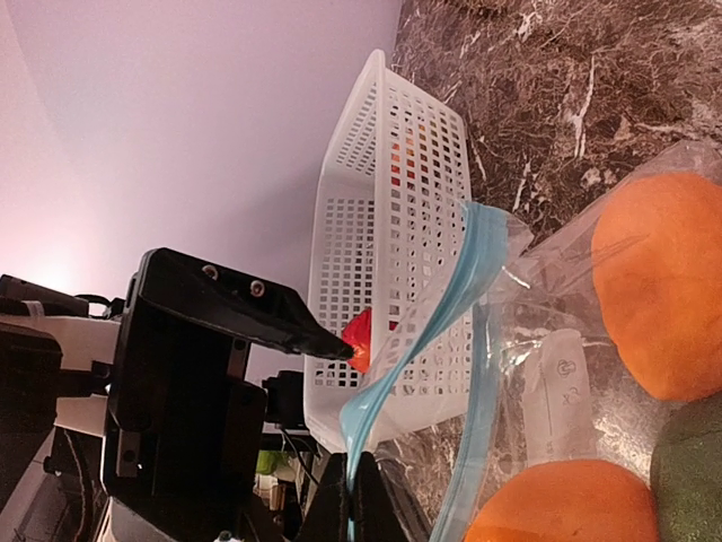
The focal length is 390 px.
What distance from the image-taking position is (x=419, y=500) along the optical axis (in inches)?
13.67

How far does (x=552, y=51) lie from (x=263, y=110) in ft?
1.78

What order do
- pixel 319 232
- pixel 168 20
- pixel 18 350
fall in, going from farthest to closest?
pixel 168 20, pixel 319 232, pixel 18 350

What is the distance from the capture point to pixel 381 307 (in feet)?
0.79

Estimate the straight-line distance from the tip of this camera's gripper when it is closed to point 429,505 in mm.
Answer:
303

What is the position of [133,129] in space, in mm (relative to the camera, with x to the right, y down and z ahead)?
(-402, -263, 605)

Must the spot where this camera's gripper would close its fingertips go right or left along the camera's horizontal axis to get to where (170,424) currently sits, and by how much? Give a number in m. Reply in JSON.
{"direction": "left", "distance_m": 0.074}

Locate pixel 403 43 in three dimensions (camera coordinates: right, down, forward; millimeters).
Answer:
(87, -379, 563)

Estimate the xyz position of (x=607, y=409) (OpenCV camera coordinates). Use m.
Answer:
(0.129, 0.069, 0.156)

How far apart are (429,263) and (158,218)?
0.57 meters

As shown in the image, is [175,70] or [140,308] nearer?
[140,308]

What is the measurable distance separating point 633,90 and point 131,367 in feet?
0.92

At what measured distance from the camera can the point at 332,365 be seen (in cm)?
46.6

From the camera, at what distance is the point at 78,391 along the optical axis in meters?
0.13

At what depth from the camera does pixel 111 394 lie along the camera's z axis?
5.01 inches

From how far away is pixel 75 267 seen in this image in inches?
25.10

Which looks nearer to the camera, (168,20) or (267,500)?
(168,20)

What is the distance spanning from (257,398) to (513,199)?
230 millimetres

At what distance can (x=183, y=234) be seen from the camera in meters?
0.68

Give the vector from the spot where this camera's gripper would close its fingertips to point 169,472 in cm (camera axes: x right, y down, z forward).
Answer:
(-7.7, 3.3, 4.3)

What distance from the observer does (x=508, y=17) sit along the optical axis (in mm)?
280

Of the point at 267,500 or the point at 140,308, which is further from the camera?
the point at 267,500

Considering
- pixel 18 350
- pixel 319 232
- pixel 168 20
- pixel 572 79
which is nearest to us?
pixel 18 350

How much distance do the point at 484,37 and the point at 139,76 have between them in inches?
23.70

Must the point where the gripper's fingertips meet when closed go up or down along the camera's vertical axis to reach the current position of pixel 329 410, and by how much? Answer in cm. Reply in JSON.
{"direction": "down", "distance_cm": 11.1}

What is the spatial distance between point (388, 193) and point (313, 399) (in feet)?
0.93

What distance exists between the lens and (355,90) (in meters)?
0.37
